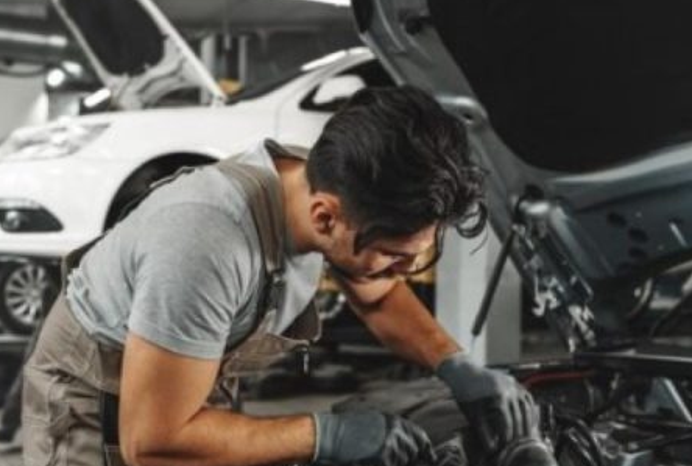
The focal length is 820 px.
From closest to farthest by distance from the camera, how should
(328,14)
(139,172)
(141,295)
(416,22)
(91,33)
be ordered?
1. (141,295)
2. (416,22)
3. (139,172)
4. (91,33)
5. (328,14)

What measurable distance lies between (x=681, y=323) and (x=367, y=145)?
3.82 ft

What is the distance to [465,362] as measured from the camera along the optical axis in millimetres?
1483

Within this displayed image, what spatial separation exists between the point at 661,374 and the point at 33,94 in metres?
11.1

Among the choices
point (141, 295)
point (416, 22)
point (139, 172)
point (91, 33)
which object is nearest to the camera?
point (141, 295)

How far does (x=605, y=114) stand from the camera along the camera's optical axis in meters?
1.65

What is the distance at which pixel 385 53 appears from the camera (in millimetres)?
1746

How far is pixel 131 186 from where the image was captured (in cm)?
385

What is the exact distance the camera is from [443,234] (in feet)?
4.11

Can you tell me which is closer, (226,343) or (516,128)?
(226,343)

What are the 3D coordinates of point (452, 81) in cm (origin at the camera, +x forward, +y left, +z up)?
(176, -22, 32)

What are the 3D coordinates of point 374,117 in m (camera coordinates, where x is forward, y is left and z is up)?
(1.13, -0.04, 0.16)

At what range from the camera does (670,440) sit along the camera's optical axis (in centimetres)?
154

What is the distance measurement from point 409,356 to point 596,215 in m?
0.53

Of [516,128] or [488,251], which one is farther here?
[488,251]

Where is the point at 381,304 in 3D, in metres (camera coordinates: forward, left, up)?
(1.65, -0.07, -0.14)

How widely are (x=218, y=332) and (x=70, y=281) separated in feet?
1.32

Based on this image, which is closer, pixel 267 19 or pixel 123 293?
pixel 123 293

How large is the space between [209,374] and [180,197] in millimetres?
264

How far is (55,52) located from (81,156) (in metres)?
6.98

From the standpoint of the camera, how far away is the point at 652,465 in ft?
5.13

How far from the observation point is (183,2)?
1039cm

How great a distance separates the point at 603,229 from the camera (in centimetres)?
185
